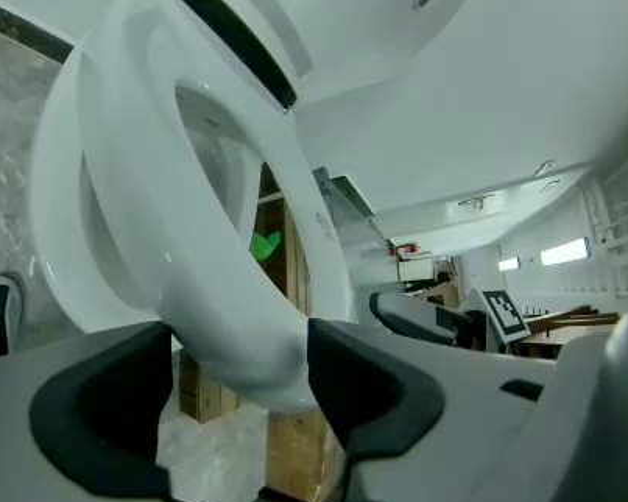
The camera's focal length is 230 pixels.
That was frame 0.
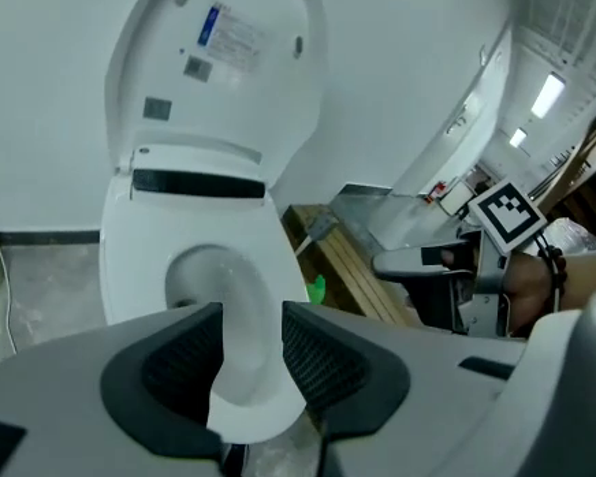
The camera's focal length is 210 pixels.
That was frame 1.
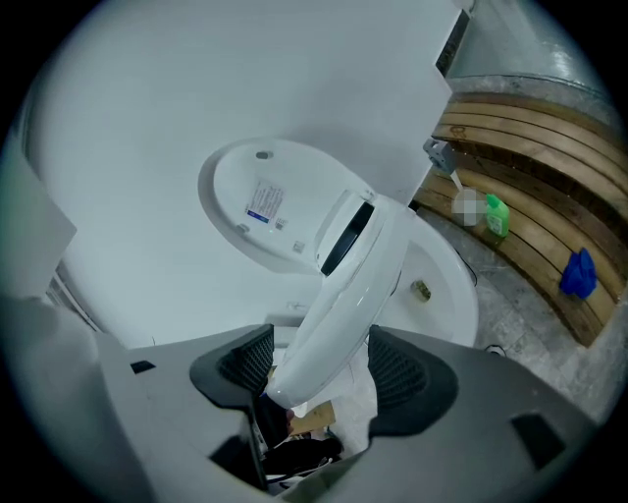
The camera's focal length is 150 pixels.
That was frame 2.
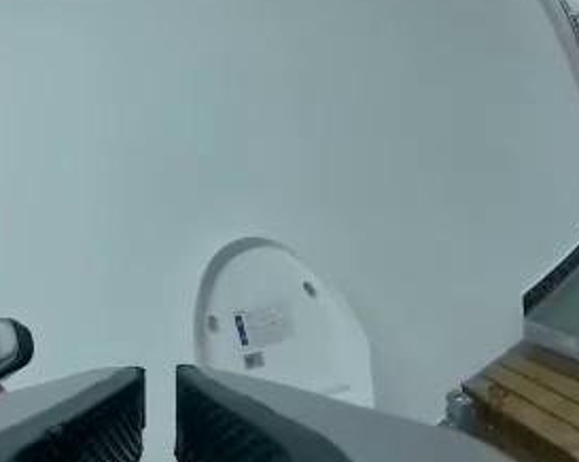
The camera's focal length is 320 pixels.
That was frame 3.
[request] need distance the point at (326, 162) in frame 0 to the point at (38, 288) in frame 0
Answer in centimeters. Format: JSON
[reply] {"estimate_cm": 120.0}
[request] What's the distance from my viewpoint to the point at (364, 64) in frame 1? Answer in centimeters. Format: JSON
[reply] {"estimate_cm": 58.2}
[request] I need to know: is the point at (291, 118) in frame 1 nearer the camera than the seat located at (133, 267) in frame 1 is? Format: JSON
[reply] {"estimate": false}
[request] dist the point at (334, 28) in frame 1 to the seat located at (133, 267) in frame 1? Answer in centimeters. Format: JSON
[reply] {"estimate_cm": 76.1}
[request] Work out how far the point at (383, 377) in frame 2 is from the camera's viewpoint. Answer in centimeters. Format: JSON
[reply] {"estimate_cm": 6.3}
